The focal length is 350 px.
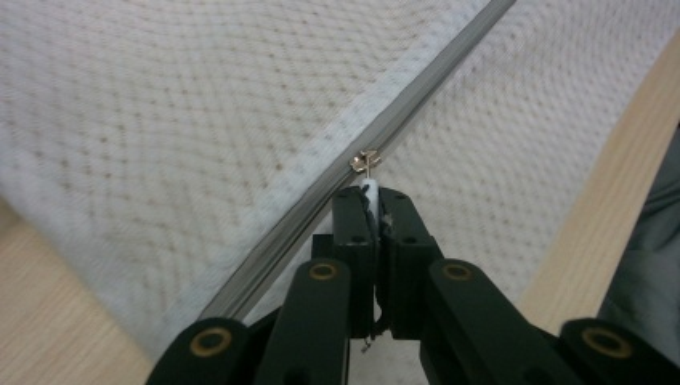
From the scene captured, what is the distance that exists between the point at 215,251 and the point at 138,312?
0.035 meters

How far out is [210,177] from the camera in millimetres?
126

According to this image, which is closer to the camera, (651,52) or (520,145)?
(520,145)

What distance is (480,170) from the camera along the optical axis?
14.5 cm

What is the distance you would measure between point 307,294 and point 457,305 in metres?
0.027

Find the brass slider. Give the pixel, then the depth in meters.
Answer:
(368, 161), 0.126 meters

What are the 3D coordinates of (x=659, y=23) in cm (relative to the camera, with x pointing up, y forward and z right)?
(9.0, 18.4, 16.9)

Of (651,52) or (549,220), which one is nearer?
(549,220)

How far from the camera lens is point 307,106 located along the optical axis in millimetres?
140

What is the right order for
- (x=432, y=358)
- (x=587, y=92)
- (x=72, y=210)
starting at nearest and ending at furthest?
(x=432, y=358)
(x=72, y=210)
(x=587, y=92)

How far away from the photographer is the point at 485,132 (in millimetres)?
151

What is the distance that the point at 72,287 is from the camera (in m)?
0.110

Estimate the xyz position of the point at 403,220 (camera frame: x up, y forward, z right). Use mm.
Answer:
(-7, 87, 16)

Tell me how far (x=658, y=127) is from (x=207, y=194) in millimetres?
206

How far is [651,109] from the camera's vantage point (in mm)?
167

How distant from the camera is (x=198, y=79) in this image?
0.138 m

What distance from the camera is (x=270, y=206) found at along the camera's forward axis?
0.345ft

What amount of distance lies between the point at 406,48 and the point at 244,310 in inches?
4.96
